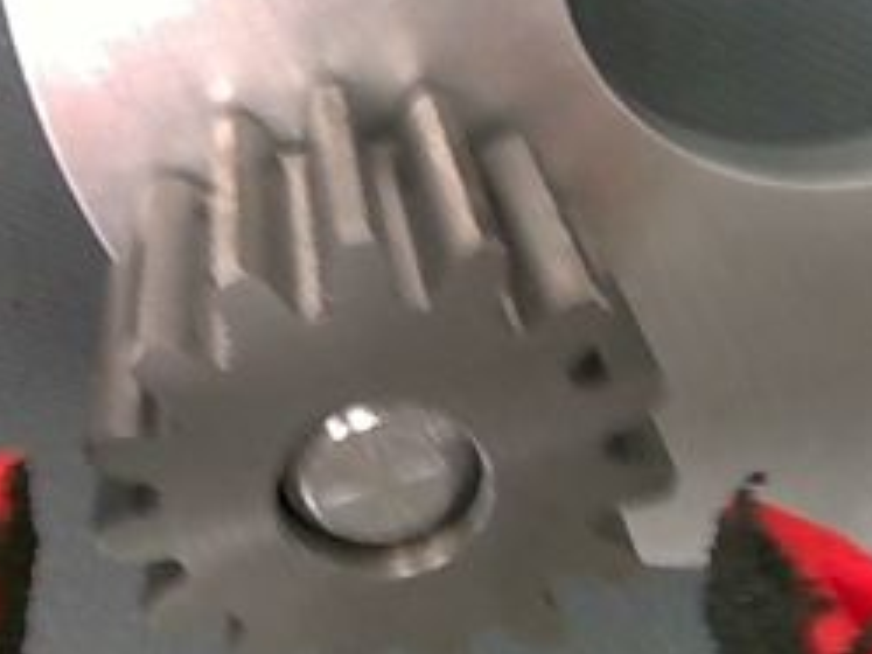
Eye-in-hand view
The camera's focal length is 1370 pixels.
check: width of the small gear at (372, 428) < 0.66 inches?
No
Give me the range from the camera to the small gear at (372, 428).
Its depth is about 0.095 meters.
